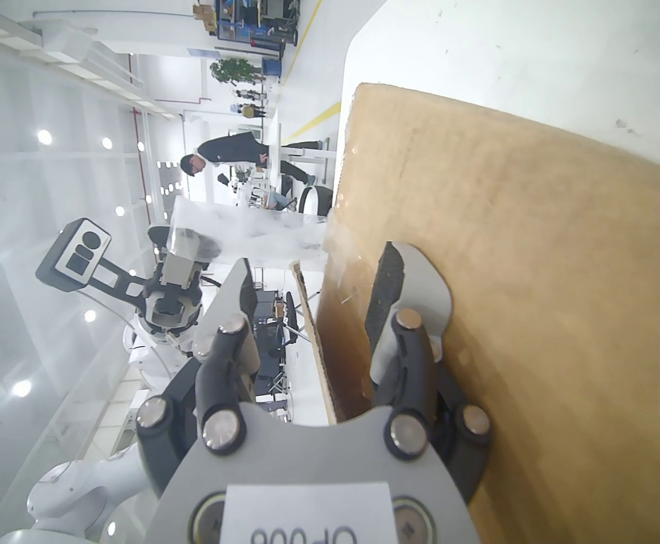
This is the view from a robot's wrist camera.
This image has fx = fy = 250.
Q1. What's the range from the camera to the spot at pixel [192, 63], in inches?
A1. about 219.7 in

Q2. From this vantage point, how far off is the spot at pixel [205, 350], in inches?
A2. about 3.0 in

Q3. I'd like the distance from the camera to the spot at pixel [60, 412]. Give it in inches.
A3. about 144.7 in

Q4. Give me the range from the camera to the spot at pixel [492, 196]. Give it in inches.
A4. about 3.1 in

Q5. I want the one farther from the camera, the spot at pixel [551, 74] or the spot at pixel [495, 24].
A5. the spot at pixel [495, 24]

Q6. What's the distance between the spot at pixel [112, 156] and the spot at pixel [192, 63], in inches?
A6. about 113.8 in

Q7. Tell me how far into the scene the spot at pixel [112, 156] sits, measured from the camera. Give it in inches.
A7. about 201.4 in

